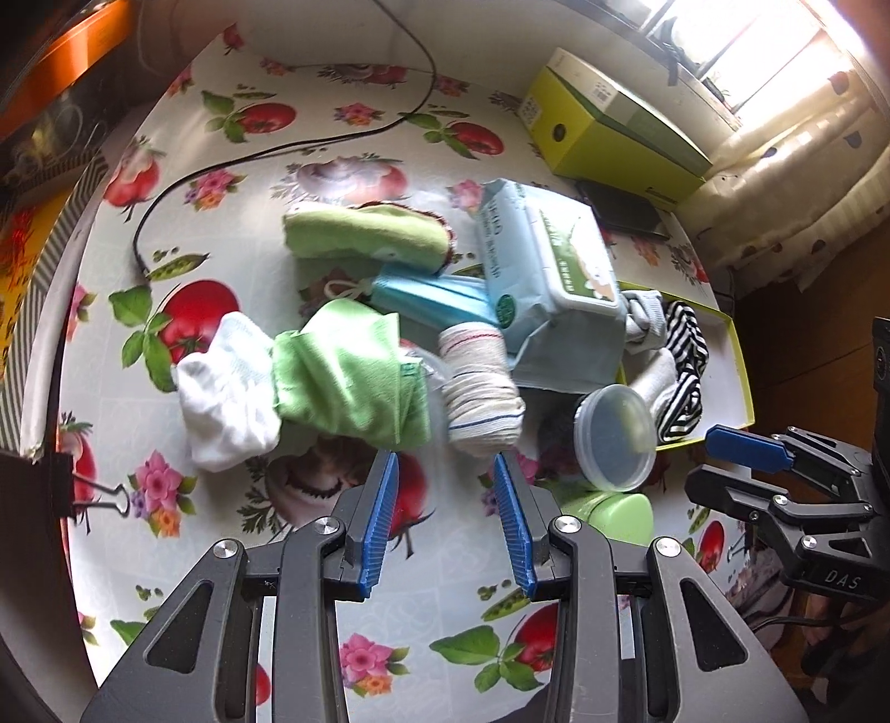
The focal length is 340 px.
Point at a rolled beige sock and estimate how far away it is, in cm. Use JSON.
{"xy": [481, 390], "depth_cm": 19.4}
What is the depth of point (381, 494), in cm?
9.7
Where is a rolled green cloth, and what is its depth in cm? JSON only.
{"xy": [362, 234], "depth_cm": 19.5}
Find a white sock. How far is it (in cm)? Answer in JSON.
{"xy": [228, 390], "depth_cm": 15.3}
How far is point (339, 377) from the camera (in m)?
0.177
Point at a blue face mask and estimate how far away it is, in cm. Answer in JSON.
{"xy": [434, 298], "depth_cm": 21.2}
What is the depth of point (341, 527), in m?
0.078
